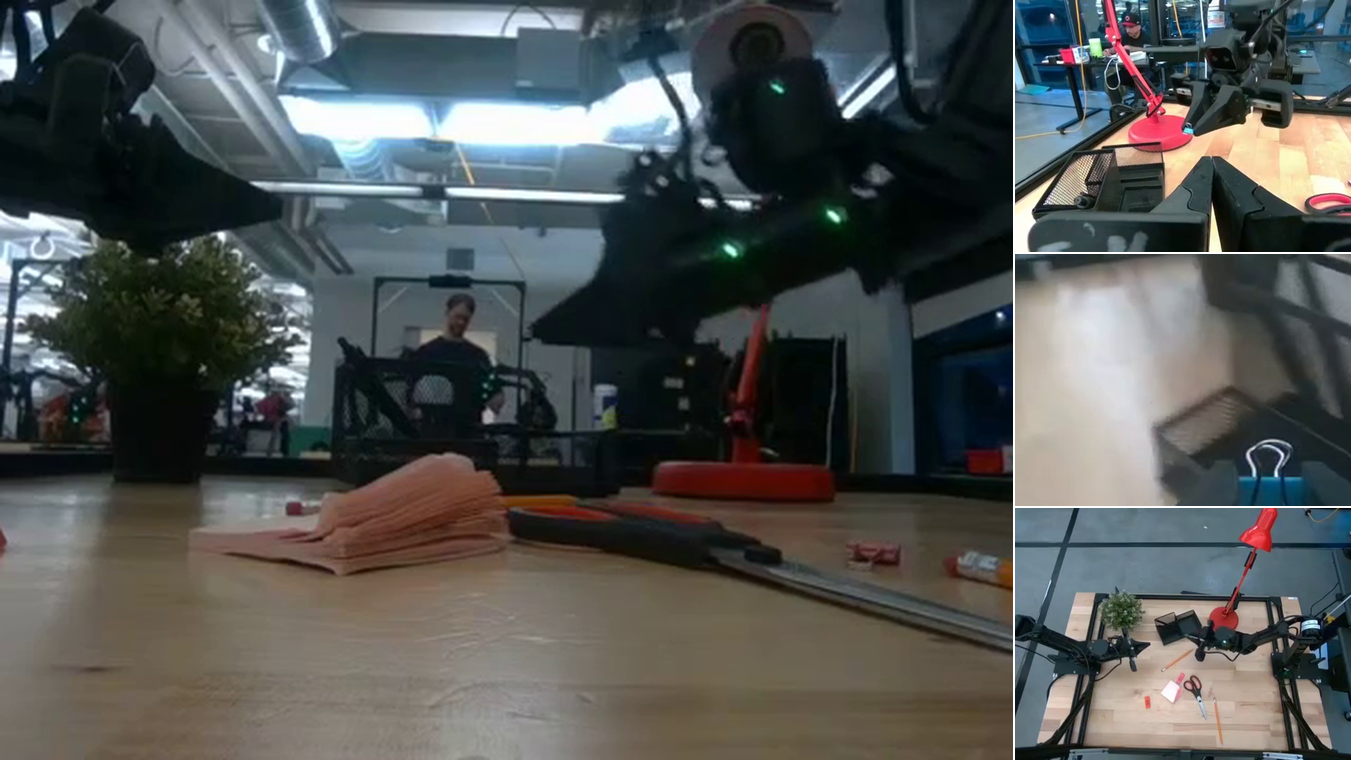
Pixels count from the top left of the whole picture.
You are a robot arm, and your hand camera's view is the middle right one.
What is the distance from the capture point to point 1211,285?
411mm

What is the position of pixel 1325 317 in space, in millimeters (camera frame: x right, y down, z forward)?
(60, -26, 206)

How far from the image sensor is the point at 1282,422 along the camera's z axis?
25.4cm

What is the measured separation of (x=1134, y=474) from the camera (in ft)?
0.886

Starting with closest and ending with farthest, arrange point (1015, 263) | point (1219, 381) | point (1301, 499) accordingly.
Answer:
point (1301, 499)
point (1219, 381)
point (1015, 263)

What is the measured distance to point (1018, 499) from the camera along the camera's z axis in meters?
0.261

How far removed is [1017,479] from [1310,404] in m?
0.162

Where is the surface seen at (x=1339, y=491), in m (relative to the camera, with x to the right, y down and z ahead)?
(0.028, 0.020, 0.085)

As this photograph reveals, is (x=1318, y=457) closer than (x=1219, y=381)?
Yes

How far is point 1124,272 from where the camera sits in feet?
1.604

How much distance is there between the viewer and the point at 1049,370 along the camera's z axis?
0.357m

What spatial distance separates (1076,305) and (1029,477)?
20.1 cm

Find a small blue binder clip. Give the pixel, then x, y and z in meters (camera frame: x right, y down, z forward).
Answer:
[1270, 497], at (0.018, 0.024, 0.100)

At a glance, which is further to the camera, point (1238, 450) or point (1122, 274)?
point (1122, 274)

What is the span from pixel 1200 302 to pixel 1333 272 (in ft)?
0.635

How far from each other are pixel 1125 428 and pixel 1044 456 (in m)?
0.049

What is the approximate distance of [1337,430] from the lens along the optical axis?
0.777 feet

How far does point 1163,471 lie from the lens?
254mm
